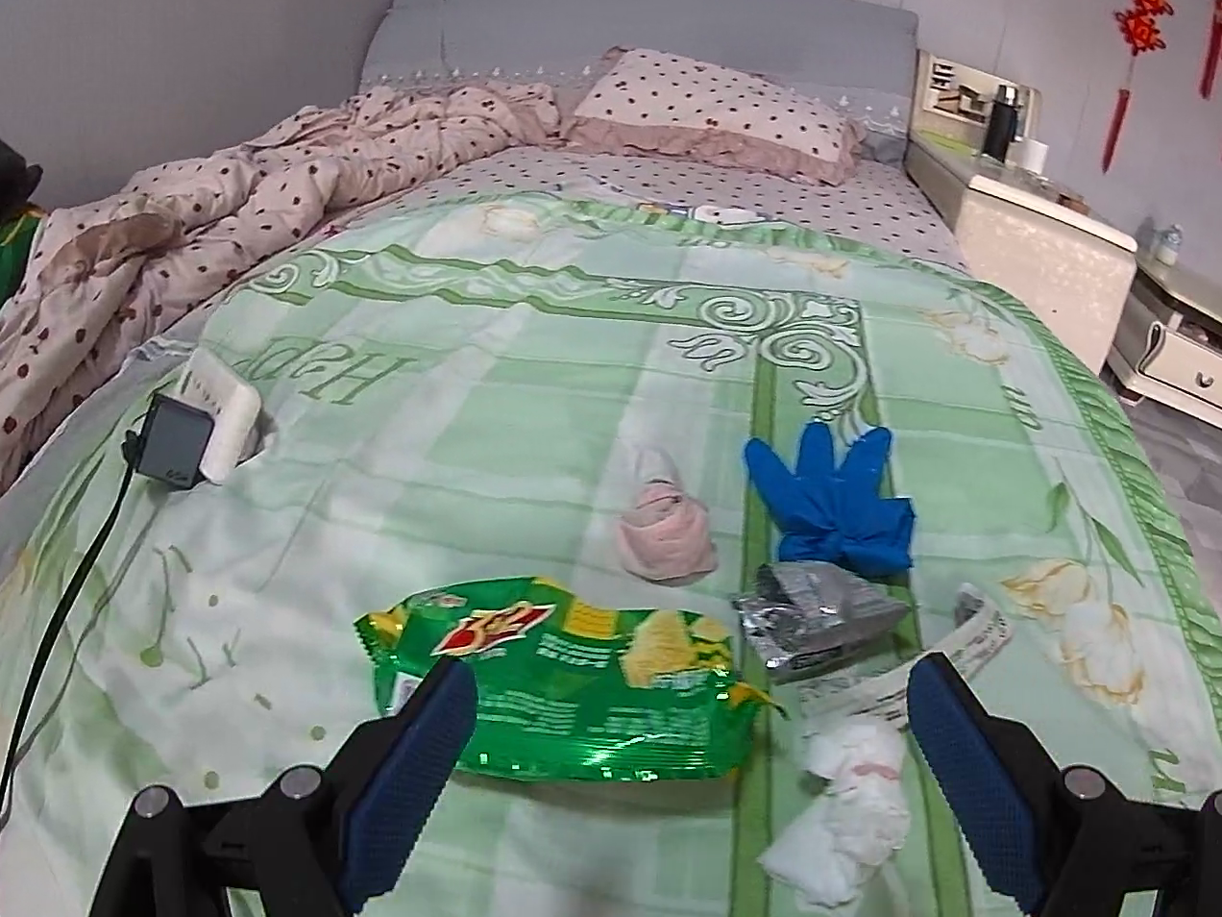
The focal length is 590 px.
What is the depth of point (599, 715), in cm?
19.7
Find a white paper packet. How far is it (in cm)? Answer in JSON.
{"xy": [966, 643], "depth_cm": 28.4}
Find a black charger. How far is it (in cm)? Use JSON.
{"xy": [198, 432], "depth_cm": 32.9}
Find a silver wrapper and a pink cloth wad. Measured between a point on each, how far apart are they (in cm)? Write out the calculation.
Silver wrapper: at (813, 619), depth ~ 27.3 cm
Pink cloth wad: at (664, 532), depth ~ 30.3 cm
Offset in the image plane ~ 8.2 cm
Depth offset = 30.3 - 27.3 = 3.0 cm
Total distance = sqrt(offset in the image plane**2 + depth offset**2) = sqrt(8.2**2 + 3.0**2) = 8.7 cm
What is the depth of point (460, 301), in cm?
53.1
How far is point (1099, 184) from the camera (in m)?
1.730
